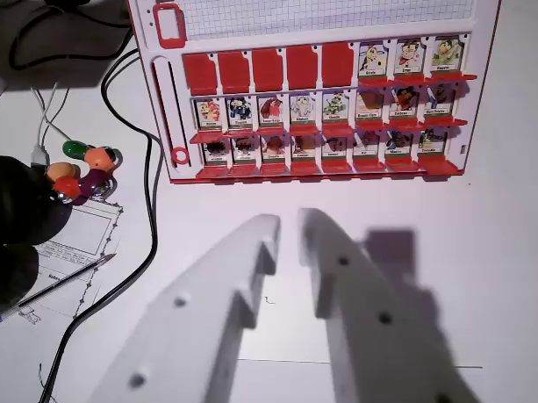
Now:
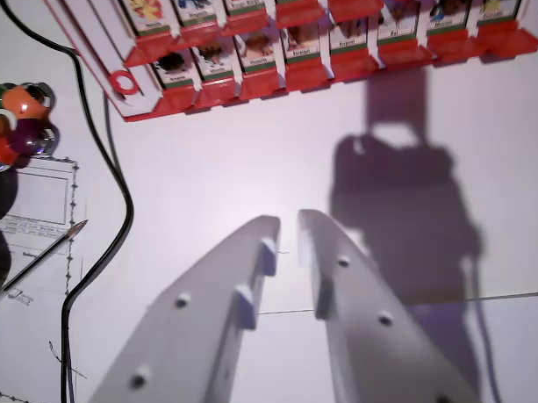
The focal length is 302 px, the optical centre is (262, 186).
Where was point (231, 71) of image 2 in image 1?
[254, 159]
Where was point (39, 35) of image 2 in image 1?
[126, 120]
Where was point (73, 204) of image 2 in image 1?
[108, 239]
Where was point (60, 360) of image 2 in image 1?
[43, 385]
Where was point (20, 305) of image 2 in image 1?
[27, 324]
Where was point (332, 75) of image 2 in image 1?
[322, 172]
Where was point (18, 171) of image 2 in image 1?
[73, 208]
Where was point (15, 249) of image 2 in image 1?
[43, 271]
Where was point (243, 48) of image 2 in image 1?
[265, 147]
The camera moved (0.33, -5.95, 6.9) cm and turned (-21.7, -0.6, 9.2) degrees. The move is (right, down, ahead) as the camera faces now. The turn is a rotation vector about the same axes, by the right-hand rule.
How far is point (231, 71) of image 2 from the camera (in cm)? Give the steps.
Same point in image 1: (254, 159)
Lens distortion: small
Without the rotation = (254, 159) rotated by (21.7, 0.6, -9.2) degrees = (242, 36)
Disparity in y = 36 - 71 = -35 px
Pixels from centre = 36 - 186 = -150 px
Depth = (focal length × move down - pixels from centre × move ahead) / disparity = (302 × (-5.95) - (-150) × 6.9) / (-35) = (-1796.9 - (-1035)) / (-35) = -761.9 / (-35) = 21.8 cm
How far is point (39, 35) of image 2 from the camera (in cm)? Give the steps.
Same point in image 1: (126, 120)
Lens distortion: small
Without the rotation = (126, 120) rotated by (21.7, 0.6, -9.2) degrees = (88, 12)
Disparity in x = 88 - 39 = 49 px
Pixels from centre = 88 - 262 = -174 px
Depth = (focal length × move right - pixels from centre × move ahead) / disparity = (302 × 0.33 - (-174) × 6.9) / 49 = (99.66 - (-1200.6)) / 49 = 1300.26 / 49 = 26.5 cm
